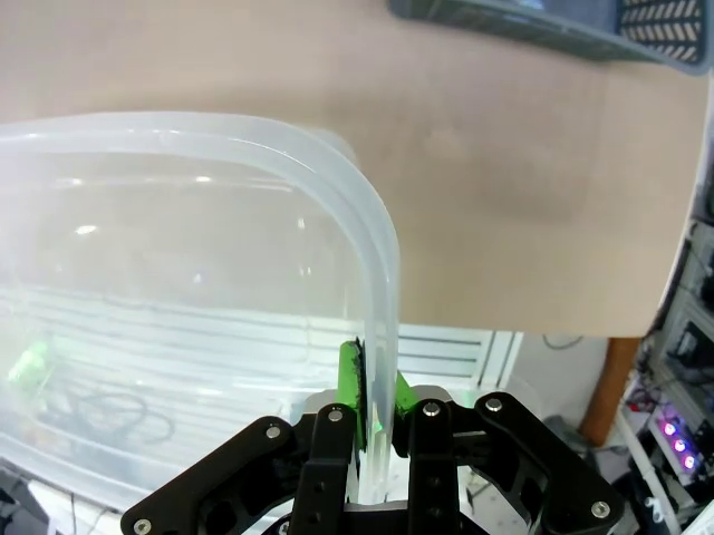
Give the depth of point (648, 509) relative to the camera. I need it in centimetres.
102.1 centimetres
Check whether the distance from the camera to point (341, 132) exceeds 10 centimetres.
yes
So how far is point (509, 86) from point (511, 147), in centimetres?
5.1 centimetres
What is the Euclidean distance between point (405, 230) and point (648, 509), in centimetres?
153.2 centimetres
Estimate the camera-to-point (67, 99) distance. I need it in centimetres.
29.6 centimetres
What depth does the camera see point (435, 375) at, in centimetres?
55.7 centimetres
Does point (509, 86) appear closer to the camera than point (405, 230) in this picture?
yes
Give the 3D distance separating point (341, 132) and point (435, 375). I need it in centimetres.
37.8 centimetres
